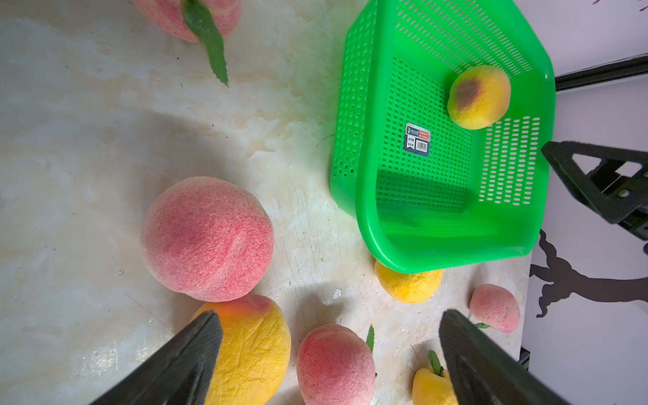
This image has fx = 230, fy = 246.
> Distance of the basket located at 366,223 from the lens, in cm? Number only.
15.4
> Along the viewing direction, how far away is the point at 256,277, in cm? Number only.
15.1
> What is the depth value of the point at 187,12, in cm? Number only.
12.9
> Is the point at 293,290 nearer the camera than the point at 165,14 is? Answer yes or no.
no
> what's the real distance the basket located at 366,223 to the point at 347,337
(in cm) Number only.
13.1
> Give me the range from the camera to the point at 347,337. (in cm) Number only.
22.8
